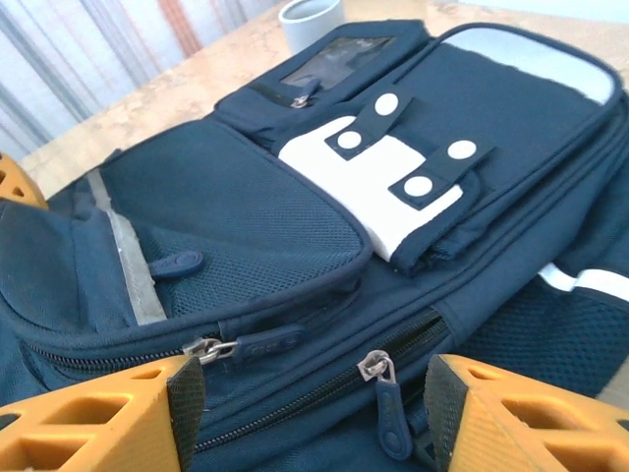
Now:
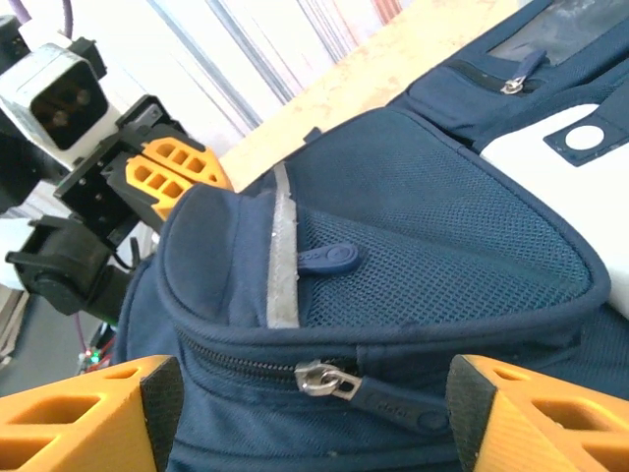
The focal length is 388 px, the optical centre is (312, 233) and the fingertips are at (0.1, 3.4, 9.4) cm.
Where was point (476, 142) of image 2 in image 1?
[275, 142]
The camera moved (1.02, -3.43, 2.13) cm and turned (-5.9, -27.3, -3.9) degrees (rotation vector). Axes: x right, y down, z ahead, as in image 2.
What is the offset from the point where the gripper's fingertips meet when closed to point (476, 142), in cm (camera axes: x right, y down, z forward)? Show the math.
Same point in image 1: (275, 142)
Lens distortion: small
With the camera's turn undone = (275, 142) rotated by (5.9, 27.3, 3.9) degrees = (478, 93)
Parallax in y = 93 − 142 = -49 px
Pixels from centre = 93 − 233 = -140 px
Depth = (focal length × move down − pixels from centre × move ahead) / parallax = (388 × (-3.43) − (-140) × 2.13) / (-49) = (-1330.84 − (-298.2)) / (-49) = -1032.64 / (-49) = 21.1 cm
Right of the camera = (x − centre x) × depth / focal length = (476 − 312) × 21.1 / 388 = 8.9 cm
Down from the camera = (y − centre y) × depth / focal length = (142 − 233) × 21.1 / 388 = -4.9 cm
From the fingertips = (right, down, depth) − fingertips = (8.9, -4.9, 21.1) − (0.1, 3.4, 9.4) = (8.8, -8.3, 11.7) cm
Would closing now pinch that exact spot? no
